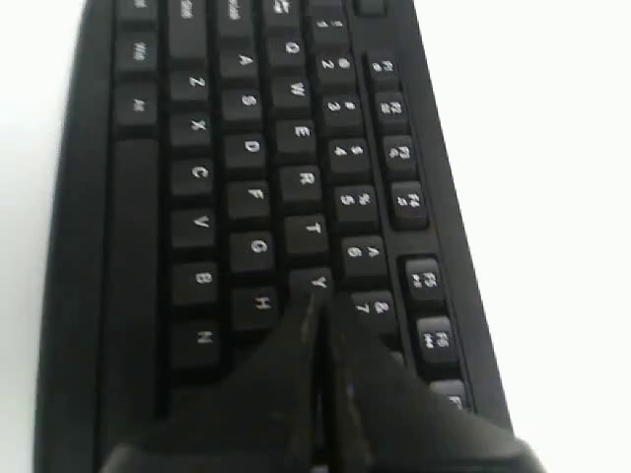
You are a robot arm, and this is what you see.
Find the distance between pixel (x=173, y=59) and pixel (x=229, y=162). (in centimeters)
4.9cm.

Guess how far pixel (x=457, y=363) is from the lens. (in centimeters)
15.4cm.

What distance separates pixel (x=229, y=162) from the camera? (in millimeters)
173mm.

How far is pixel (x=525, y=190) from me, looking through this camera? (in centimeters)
19.5cm.

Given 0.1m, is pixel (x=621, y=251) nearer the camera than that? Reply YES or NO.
NO.

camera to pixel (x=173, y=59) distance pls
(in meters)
0.187m.

